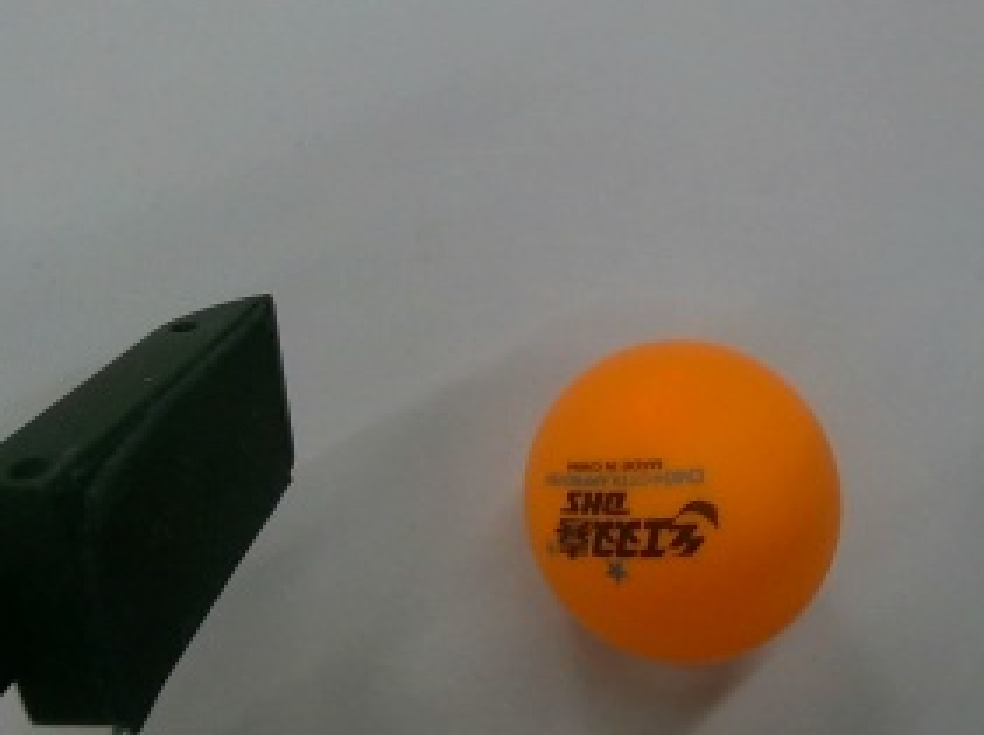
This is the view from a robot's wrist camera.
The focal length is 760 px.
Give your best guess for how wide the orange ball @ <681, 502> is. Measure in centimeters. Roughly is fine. 4 cm.
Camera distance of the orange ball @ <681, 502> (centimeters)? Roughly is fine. 8 cm.
